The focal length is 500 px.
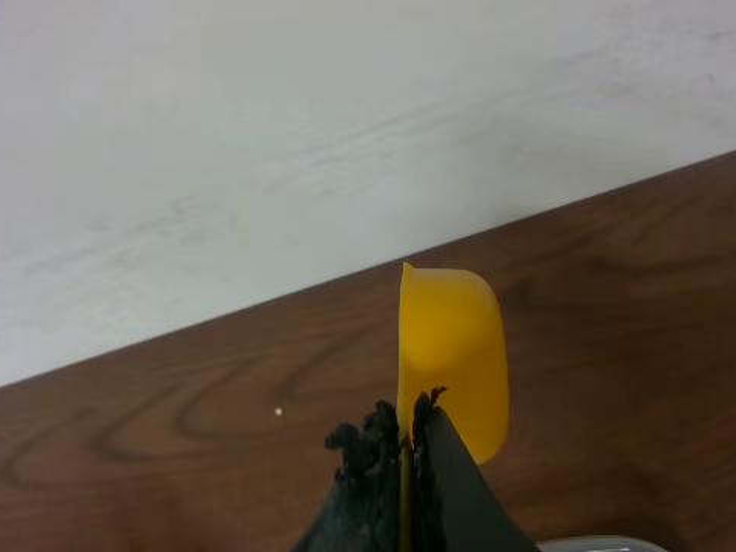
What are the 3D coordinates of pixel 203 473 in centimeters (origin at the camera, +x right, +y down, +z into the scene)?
(-14.2, 17.1, 44.0)

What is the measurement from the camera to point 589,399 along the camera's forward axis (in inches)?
14.38

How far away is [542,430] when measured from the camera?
36.4 cm

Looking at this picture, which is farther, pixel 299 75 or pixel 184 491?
pixel 184 491

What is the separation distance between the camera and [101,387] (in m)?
0.54

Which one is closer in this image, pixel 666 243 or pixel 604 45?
pixel 604 45

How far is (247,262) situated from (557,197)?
30.3 centimetres

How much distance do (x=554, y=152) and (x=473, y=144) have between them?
0.256 ft

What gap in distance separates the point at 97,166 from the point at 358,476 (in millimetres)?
382

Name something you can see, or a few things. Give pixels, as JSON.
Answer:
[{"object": "scoop", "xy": [453, 361]}]

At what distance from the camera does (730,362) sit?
0.35 meters

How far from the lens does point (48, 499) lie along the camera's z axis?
0.48 metres

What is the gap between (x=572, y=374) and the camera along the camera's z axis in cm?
38.0

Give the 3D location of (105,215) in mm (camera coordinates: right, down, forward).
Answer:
(-213, -49, 413)

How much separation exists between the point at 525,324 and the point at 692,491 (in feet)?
0.54

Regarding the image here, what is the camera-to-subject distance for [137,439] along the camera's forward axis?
48.3 centimetres

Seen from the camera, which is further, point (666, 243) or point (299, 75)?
point (666, 243)

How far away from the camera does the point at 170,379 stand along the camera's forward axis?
510mm
